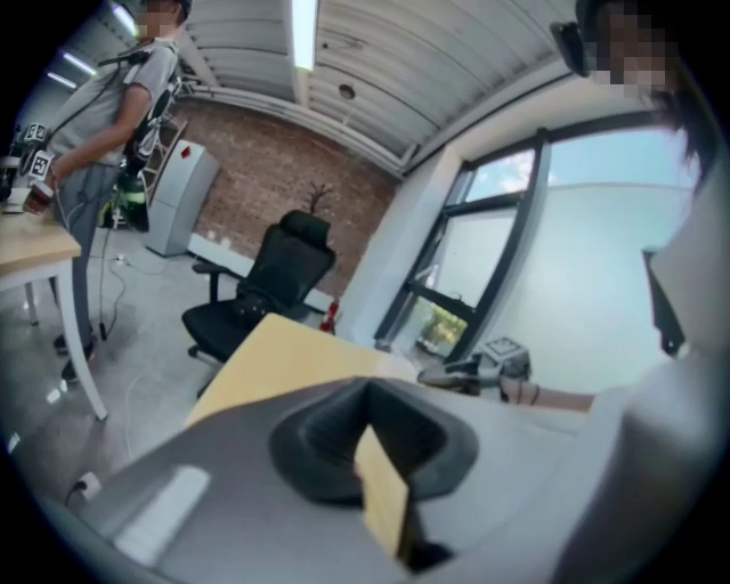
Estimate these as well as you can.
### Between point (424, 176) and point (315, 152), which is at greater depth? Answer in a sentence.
Point (315, 152) is further.

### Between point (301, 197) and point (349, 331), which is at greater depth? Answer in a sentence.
Point (301, 197) is further.

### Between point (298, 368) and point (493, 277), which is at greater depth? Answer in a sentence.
Point (493, 277) is further.

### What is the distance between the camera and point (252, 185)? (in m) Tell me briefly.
Somewhere near 2.03 m.

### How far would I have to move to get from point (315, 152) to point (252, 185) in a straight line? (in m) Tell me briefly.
approx 1.06 m

